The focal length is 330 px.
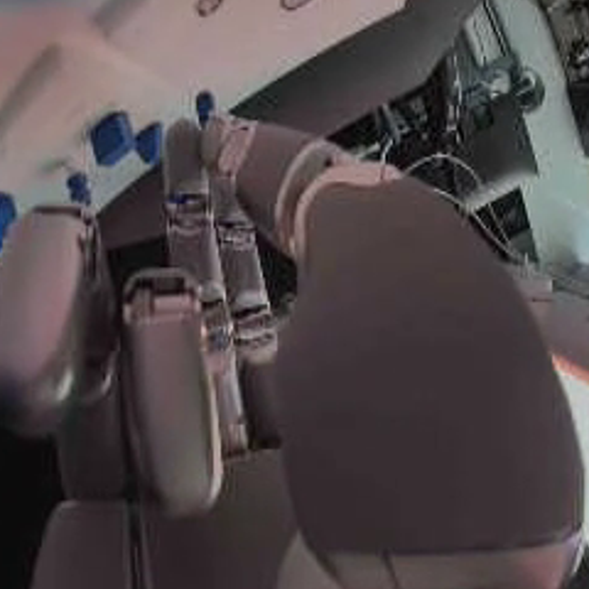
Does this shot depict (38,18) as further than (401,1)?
No

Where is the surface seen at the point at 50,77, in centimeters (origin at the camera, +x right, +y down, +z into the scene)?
(-10.5, -7.0, 10.6)

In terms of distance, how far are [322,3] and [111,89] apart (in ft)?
0.41

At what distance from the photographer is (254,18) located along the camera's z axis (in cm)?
14.8

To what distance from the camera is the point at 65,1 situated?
0.260ft

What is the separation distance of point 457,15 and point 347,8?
201mm

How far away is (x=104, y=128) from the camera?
15.5 cm

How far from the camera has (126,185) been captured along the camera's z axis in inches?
11.28

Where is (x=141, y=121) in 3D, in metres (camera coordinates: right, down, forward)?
(-0.097, -0.084, 0.181)

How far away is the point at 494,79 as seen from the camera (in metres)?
1.23

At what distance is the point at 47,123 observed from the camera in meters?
0.13

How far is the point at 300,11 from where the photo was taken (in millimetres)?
161

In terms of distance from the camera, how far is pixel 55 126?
0.448 feet

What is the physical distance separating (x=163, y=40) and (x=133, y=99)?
4.2 cm

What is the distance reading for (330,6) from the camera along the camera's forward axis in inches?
6.74

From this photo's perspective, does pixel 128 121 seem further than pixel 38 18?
Yes

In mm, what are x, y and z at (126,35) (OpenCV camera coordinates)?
(-73, -86, 112)

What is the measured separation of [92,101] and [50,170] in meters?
0.06

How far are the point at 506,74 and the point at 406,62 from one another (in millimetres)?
1323

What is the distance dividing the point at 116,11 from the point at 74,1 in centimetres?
1.9
